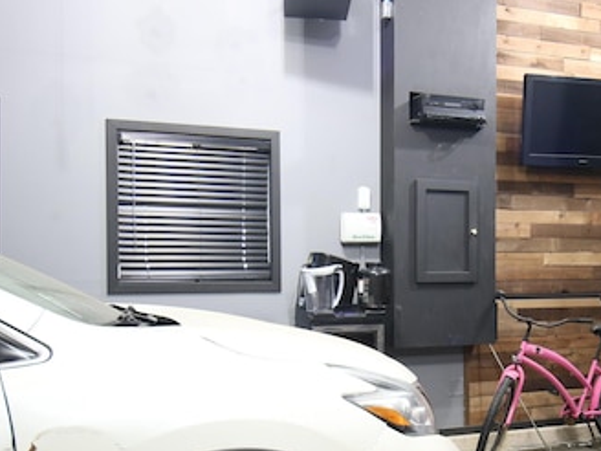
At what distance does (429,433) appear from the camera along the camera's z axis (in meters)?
1.68

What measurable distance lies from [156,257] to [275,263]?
662 mm

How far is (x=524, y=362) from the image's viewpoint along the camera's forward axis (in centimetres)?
391

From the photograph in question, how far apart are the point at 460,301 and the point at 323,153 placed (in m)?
1.24

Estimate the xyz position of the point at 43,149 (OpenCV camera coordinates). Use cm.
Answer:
(-133, -39, 386)

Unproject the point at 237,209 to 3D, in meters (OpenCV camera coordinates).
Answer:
(-0.35, -0.08, 4.06)

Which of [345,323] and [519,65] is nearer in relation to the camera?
[345,323]

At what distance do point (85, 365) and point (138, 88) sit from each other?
2.80 meters

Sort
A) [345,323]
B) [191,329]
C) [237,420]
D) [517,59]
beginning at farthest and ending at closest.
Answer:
[517,59], [345,323], [191,329], [237,420]

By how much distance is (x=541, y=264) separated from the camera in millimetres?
4421

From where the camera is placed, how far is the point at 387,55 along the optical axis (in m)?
4.17

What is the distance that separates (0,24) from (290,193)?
5.59 feet

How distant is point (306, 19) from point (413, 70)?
0.70 m

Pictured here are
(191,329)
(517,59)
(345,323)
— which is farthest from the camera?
(517,59)

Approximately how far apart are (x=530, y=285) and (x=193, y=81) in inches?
97.9

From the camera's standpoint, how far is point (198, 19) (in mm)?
4067

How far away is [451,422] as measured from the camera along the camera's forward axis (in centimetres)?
411

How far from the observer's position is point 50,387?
136 cm

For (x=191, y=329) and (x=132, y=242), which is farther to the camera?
(x=132, y=242)

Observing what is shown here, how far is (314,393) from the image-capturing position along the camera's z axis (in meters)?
1.53

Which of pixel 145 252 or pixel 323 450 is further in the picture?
pixel 145 252

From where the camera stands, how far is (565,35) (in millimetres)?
4589

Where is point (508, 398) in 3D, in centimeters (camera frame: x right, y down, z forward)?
(130, 108, 399)
